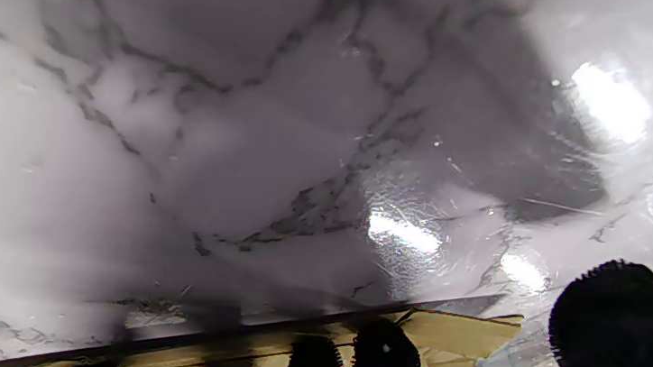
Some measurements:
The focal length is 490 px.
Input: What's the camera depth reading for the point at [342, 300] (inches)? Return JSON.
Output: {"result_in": 5.7}
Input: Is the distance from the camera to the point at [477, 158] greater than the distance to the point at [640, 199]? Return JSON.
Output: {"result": false}
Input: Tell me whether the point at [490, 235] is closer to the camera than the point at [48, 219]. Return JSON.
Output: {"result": false}
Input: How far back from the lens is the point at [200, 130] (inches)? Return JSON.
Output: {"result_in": 2.9}
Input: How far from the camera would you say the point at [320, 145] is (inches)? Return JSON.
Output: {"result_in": 3.3}
